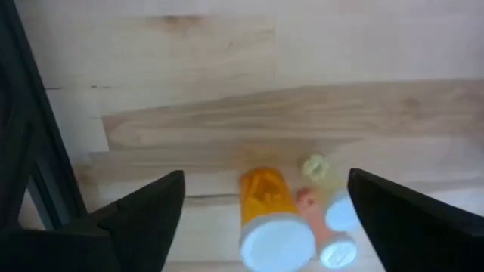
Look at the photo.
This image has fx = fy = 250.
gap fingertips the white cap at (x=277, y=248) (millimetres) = 56
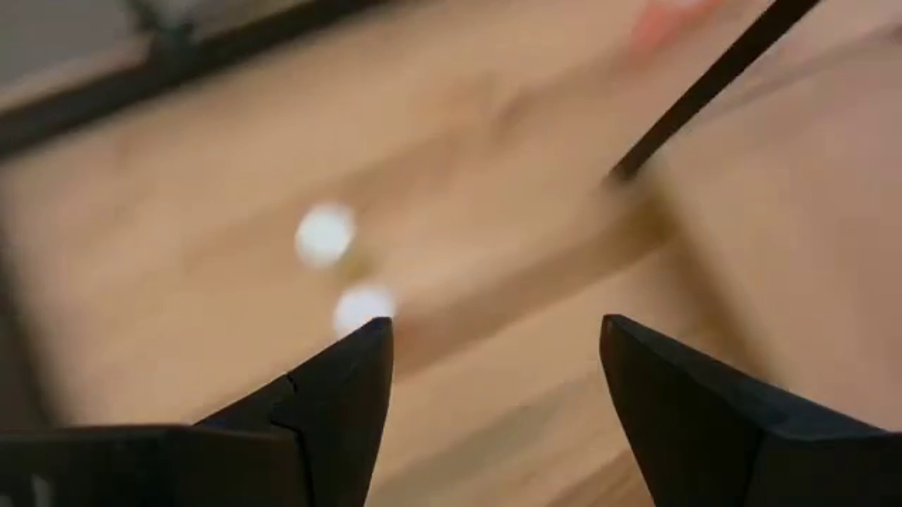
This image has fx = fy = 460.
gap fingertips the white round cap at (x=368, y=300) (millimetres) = 170
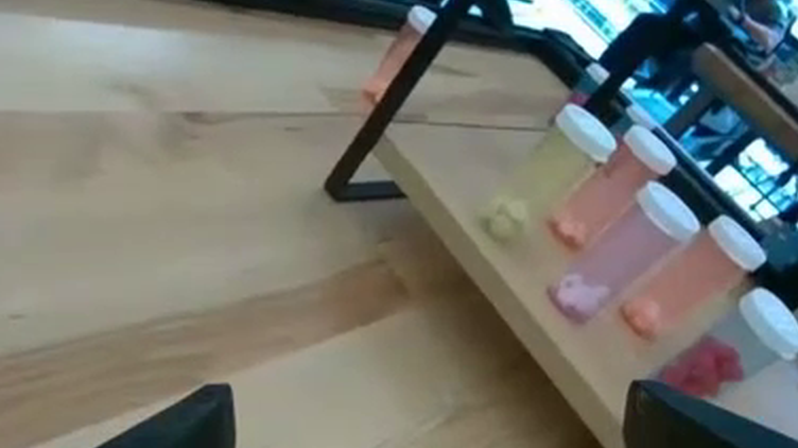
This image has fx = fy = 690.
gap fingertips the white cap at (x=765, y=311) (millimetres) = 193
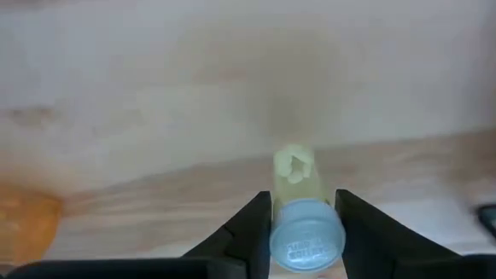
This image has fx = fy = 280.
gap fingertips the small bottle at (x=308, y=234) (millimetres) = 25
